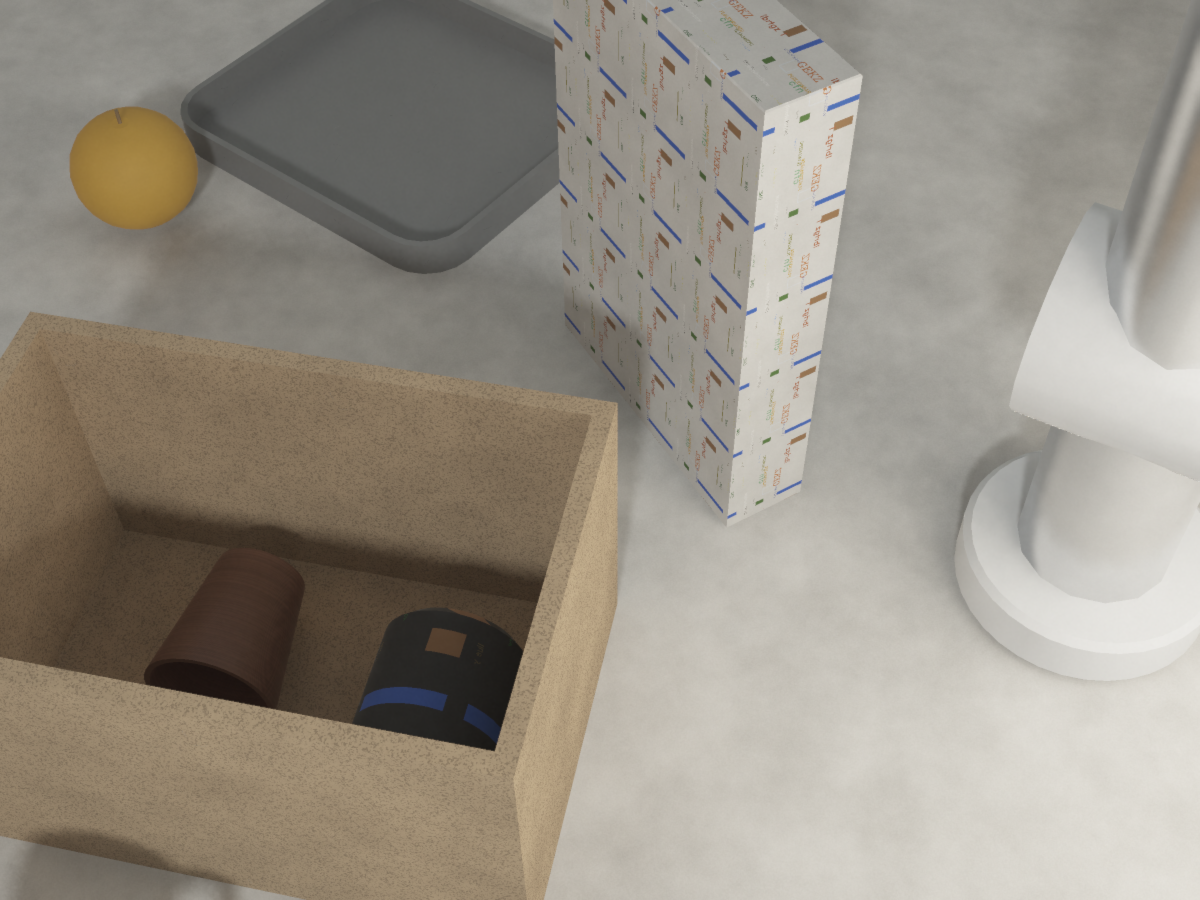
the cup at pixel (234, 632) range from camera: 76.1 centimetres.
the tray at pixel (390, 124) range from camera: 111.7 centimetres.
the box at pixel (704, 224) range from camera: 74.8 centimetres.
pixel (144, 605) range from camera: 84.9 centimetres.
pixel (379, 682) range from camera: 73.8 centimetres.
